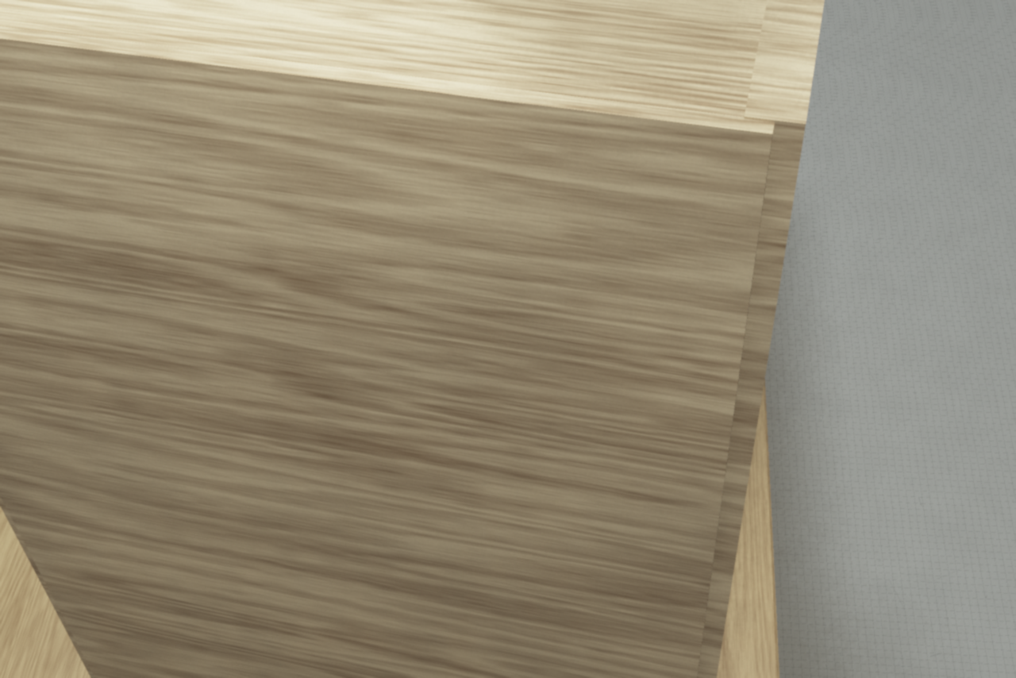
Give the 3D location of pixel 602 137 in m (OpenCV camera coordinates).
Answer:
(0.018, -0.039, 0.269)

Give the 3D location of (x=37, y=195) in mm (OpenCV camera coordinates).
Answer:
(-110, -33, 321)

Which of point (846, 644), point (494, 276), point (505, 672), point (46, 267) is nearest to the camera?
point (494, 276)

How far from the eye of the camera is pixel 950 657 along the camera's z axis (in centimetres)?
174.2

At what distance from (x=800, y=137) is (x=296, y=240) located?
0.116 meters

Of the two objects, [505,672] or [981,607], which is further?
[981,607]

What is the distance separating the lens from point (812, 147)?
2.411m

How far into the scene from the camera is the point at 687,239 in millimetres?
283

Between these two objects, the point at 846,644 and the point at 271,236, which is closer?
the point at 271,236

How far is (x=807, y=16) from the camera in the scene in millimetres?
282

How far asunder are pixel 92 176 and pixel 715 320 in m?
0.143

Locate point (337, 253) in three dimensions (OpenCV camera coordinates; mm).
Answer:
(-38, -19, 312)

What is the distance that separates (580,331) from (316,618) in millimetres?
177

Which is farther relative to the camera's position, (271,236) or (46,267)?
(46,267)

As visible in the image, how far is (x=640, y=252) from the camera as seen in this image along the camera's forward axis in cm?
28.9

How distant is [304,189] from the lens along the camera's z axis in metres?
0.299

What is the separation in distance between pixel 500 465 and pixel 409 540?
52mm

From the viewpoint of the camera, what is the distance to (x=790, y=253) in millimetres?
2236

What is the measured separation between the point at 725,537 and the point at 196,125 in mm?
172

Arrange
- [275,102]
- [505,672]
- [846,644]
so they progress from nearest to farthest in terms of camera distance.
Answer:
[275,102] → [505,672] → [846,644]

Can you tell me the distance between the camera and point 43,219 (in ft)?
1.074

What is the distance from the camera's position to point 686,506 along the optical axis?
351mm

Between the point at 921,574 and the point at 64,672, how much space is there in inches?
48.88
